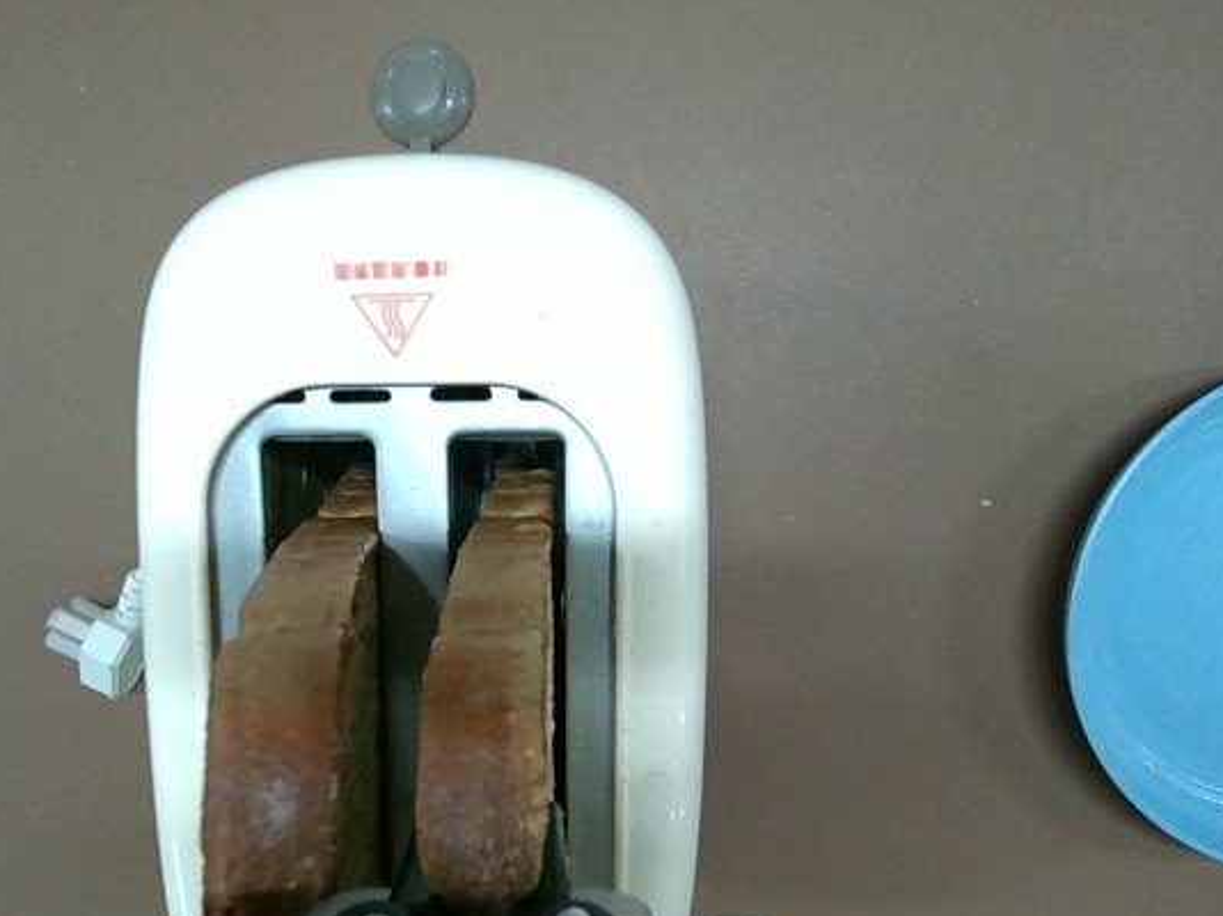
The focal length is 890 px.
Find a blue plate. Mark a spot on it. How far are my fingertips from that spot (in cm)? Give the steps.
Where the fingertips would meet: at (490, 854), depth: about 16.4 cm
Blue plate: at (1171, 578), depth: about 34.1 cm
Forward = object depth - fingertip depth = 34.1 - 16.4 = 17.7 cm
Right of the fingertips: about 25.3 cm
Down from the fingertips: about -3.9 cm
Distance = sqrt(forward^2 + right^2 + down^2) = sqrt(17.7^2 + 25.3^2 + (-3.9)^2) = 31.1 cm
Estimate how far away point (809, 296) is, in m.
0.340
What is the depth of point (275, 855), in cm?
13.2
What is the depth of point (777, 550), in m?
0.351
